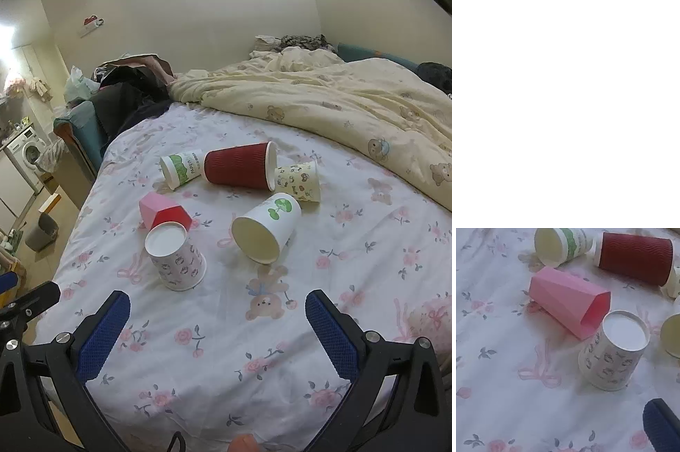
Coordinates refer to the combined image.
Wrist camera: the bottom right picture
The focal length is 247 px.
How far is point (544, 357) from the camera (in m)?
0.289
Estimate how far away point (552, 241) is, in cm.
37.1
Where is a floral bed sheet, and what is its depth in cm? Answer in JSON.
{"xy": [521, 444], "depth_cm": 21.7}
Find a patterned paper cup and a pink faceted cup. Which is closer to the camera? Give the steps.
Patterned paper cup: at (613, 352), depth ≈ 23.2 cm
Pink faceted cup: at (569, 304), depth ≈ 28.2 cm
Compare the depths: 23.2 < 28.2
Closer: patterned paper cup
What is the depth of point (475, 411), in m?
0.229
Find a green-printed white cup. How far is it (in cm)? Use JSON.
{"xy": [565, 242], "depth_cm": 36.0}
